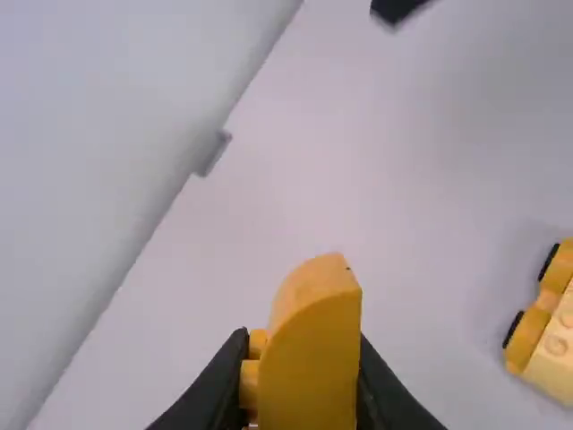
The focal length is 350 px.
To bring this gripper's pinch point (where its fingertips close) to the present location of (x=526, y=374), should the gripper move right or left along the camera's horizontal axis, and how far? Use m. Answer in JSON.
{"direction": "right", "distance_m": 0.129}

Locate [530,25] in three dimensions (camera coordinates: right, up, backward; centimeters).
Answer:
(20.3, 16.6, -29.7)

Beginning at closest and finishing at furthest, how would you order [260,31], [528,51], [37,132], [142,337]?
[528,51]
[37,132]
[142,337]
[260,31]

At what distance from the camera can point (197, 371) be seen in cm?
33.6

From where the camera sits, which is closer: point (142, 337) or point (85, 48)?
point (85, 48)

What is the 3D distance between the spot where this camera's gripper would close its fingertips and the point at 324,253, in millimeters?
222

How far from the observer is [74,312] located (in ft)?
1.456

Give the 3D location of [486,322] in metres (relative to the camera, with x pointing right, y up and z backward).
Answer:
(0.130, -0.070, -0.234)

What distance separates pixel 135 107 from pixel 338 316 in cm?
41.2

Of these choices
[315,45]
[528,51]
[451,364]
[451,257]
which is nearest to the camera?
[451,364]

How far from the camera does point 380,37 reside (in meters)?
0.380

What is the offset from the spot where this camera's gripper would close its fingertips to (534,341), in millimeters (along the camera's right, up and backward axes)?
(132, -33, -95)

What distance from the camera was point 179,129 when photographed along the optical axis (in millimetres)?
446

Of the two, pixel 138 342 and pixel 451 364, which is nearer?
pixel 451 364

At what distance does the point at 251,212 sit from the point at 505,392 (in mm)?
267

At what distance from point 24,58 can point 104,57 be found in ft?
0.223

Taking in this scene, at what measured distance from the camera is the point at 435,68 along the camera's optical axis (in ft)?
1.079

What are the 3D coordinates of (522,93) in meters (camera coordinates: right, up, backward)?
(0.184, 0.101, -0.279)

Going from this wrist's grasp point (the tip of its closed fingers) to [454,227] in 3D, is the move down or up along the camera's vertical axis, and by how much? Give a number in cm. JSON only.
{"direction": "up", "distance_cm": 2.8}

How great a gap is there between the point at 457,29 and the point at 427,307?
26.6 cm

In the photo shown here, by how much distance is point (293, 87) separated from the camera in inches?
16.55

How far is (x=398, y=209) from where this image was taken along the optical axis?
11.62 inches

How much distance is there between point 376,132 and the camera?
0.336 m

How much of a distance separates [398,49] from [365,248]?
215 mm

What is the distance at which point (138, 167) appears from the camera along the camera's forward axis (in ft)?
1.408

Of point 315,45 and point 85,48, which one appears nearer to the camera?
point 85,48

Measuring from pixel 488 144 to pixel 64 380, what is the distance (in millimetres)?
534
